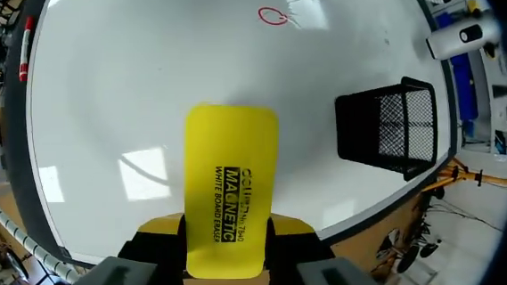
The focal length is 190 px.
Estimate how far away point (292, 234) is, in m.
0.084
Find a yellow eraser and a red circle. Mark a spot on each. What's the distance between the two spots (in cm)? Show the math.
Yellow eraser: pixel (231, 144), depth ≈ 9.6 cm
Red circle: pixel (266, 8), depth ≈ 17.3 cm
Offset across the image ≈ 15.4 cm
Depth offset = 17.3 − 9.6 = 7.7 cm
Distance = √(offset across the image² + depth offset²) = √(15.4² + 7.7²) = 17.2 cm
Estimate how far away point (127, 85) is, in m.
0.167
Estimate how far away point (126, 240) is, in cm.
17.4
